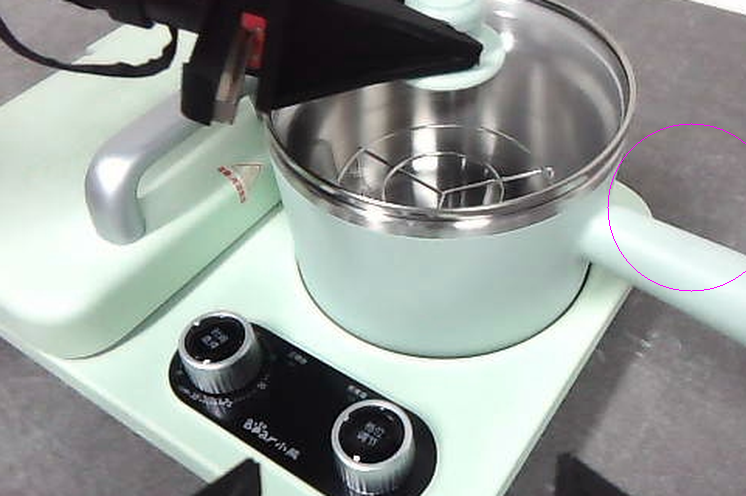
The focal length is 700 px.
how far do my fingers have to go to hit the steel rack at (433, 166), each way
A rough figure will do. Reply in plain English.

The move is 14 millimetres right, 11 millimetres up and 263 millimetres forward.

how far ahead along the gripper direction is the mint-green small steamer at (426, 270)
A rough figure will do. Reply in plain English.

Approximately 160 millimetres.

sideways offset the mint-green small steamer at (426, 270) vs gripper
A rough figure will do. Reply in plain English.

8 millimetres right, roughly.

